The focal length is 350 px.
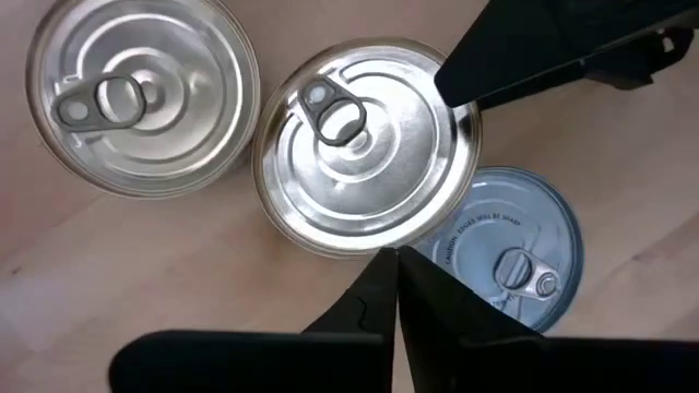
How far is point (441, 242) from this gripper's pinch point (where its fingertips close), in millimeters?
66

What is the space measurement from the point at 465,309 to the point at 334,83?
9.4 centimetres

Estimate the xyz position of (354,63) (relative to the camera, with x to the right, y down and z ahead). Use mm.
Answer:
(1, -51, 132)

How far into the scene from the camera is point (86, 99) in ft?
0.414

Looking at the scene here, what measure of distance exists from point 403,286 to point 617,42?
81 millimetres

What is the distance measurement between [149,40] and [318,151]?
0.079 metres

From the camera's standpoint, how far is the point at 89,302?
177 millimetres

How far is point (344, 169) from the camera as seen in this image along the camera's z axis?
0.407 ft

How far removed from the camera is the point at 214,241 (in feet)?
0.588

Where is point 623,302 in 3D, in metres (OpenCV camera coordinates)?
(0.157, 0.060, 0.204)

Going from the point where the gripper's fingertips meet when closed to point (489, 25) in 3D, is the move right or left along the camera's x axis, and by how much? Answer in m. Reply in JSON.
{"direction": "right", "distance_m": 0.030}

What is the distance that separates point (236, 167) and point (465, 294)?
0.137 m

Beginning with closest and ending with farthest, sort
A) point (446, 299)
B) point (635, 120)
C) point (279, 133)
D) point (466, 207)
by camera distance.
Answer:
point (446, 299) → point (279, 133) → point (466, 207) → point (635, 120)

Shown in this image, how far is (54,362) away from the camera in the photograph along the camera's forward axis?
17.8cm

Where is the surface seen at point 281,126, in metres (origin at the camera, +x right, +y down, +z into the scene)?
(-0.026, -0.027, 0.131)

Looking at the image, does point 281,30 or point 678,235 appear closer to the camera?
point 281,30

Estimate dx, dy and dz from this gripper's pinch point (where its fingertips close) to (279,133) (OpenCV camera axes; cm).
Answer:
(-3.7, -4.4, 2.1)

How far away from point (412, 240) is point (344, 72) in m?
0.067

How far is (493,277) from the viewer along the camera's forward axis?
0.563ft

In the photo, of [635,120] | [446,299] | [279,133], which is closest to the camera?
[446,299]

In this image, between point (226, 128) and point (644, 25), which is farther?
point (226, 128)

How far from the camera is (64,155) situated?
129 millimetres

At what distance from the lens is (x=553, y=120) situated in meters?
0.191

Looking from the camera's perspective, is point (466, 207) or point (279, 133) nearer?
point (279, 133)

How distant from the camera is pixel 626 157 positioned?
196 mm

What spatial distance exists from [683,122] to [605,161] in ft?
0.166

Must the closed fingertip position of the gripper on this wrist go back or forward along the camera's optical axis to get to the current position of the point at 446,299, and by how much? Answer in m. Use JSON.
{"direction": "back", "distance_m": 0.040}
